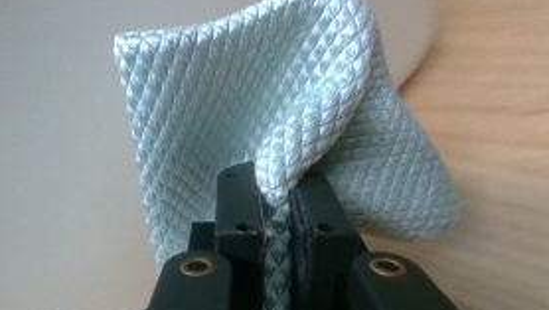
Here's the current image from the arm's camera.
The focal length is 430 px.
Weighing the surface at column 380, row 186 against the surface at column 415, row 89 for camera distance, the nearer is the surface at column 380, row 186.
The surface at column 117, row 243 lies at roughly six inches from the camera.
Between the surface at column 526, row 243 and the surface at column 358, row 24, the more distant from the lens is the surface at column 526, row 243.
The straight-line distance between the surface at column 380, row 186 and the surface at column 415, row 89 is four inches.
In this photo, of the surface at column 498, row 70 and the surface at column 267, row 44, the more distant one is the surface at column 498, row 70.
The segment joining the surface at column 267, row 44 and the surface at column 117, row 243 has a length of four inches.
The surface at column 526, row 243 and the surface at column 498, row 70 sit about three inches from each other.
